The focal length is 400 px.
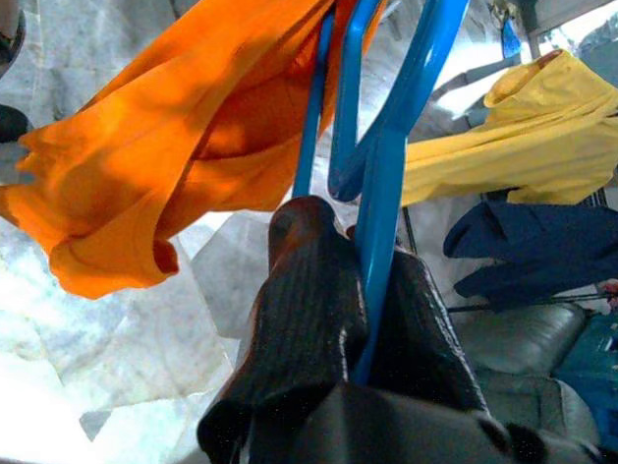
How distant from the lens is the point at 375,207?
0.221ft

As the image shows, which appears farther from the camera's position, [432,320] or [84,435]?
[84,435]

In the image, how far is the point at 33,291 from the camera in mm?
681

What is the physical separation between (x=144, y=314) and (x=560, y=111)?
870 millimetres

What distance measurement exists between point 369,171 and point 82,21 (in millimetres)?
949

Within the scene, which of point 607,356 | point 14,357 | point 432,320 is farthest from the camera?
point 607,356

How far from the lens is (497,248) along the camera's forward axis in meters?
0.797

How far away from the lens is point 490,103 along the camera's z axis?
2.399 feet

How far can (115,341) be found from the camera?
2.475 feet

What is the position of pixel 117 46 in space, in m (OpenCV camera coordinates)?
(-0.403, -0.389, 0.821)

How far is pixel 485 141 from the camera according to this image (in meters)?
0.785

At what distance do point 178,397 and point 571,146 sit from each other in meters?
0.913

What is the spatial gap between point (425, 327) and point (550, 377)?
110.6 cm

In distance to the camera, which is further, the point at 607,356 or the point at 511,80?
the point at 607,356

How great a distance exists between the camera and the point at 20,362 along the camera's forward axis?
2.165 feet

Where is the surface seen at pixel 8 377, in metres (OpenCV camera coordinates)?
(-0.492, 0.239, 0.648)

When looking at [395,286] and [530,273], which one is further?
[530,273]

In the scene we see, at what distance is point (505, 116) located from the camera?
745 millimetres

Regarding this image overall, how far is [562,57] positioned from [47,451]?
1.088 m

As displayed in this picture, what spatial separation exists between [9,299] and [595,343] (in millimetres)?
1325

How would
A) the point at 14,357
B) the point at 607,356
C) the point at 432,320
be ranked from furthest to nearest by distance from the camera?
the point at 607,356 → the point at 14,357 → the point at 432,320

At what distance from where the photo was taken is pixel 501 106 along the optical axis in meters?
0.726

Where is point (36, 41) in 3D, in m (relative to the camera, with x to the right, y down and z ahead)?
(-0.510, -0.356, 0.732)
